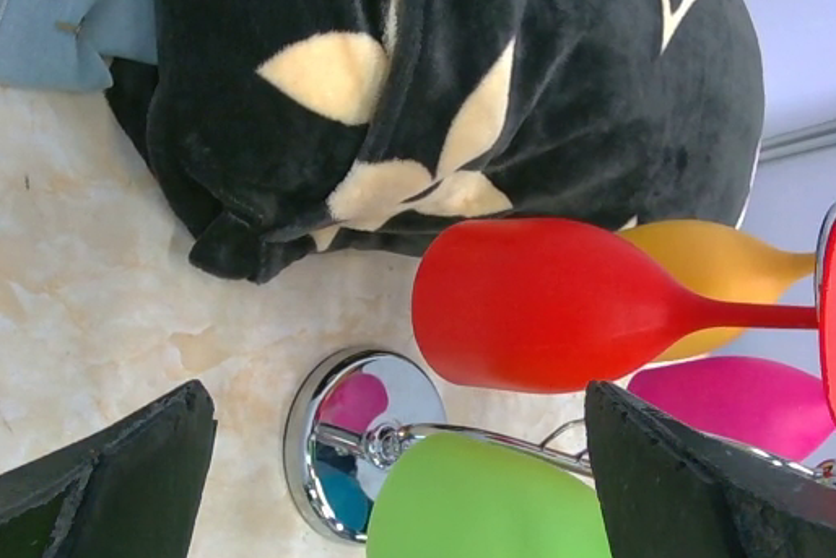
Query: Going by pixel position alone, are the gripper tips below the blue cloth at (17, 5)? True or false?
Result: true
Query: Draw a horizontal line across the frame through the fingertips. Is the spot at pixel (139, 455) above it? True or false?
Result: false
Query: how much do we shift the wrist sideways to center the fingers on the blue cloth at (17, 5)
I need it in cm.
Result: left: 19.2 cm
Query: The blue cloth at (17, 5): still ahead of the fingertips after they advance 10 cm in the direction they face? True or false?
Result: true
